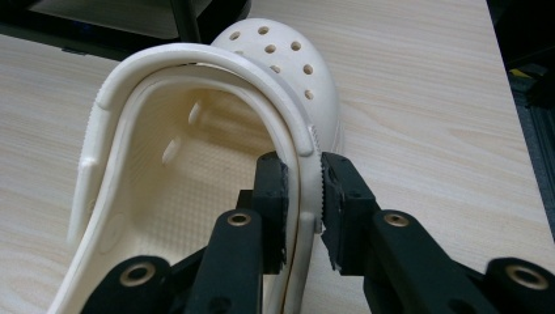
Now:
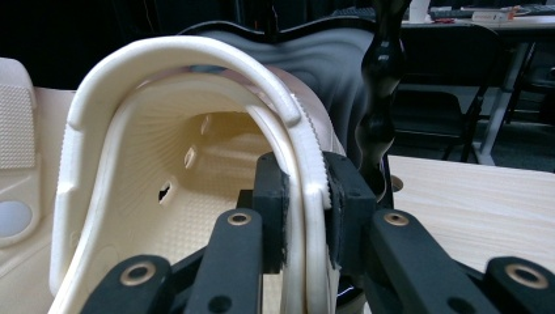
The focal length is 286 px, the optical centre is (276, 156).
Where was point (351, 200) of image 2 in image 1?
on the gripper
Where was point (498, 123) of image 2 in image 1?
out of view
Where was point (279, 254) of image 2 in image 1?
on the gripper
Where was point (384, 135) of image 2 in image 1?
out of view
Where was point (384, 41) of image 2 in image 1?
out of view
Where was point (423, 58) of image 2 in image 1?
out of view
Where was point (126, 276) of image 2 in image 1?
on the gripper
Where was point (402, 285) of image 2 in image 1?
on the gripper
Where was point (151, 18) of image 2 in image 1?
out of view
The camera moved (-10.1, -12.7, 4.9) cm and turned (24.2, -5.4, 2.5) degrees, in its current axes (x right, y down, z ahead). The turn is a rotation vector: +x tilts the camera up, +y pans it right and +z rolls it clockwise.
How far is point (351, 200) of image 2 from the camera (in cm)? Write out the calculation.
In image 1: it moves with the camera, so can't triangulate
Estimated depth ≈ 7.4 cm
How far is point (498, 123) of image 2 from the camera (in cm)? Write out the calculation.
In image 1: out of view, so can't triangulate
Estimated depth ≈ 147.4 cm
